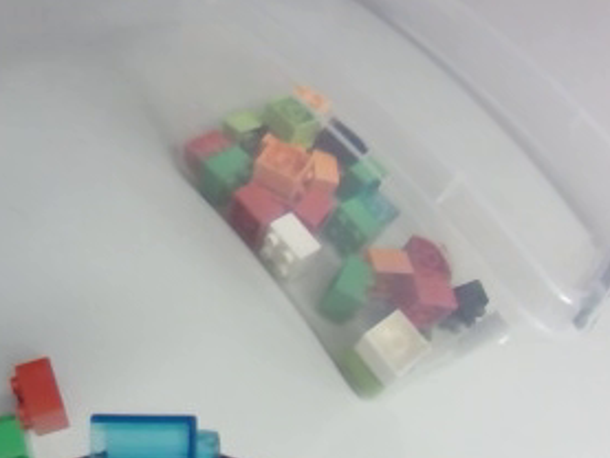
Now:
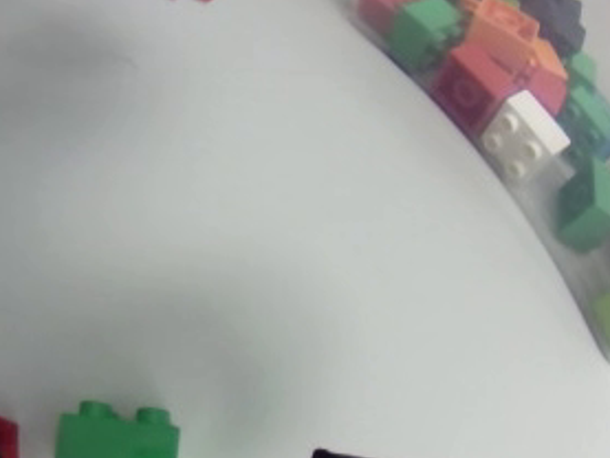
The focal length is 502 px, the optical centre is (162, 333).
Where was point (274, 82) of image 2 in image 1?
[115, 224]
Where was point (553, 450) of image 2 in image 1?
[305, 457]
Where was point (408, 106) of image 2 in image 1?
[209, 232]
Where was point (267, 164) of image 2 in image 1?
[103, 283]
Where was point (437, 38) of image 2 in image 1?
[228, 181]
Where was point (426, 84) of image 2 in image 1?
[224, 213]
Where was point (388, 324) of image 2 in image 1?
[173, 380]
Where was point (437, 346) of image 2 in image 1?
[207, 392]
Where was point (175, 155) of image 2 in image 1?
[46, 279]
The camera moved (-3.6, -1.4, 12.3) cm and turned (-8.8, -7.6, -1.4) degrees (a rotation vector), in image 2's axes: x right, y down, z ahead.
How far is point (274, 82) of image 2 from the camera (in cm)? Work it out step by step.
Same point in image 1: (115, 224)
Lens distortion: too large to triangulate
Estimated depth ~ 20.2 cm
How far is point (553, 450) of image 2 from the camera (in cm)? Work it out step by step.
Same point in image 1: (305, 457)
Lens distortion: too large to triangulate
Estimated depth ~ 15.0 cm
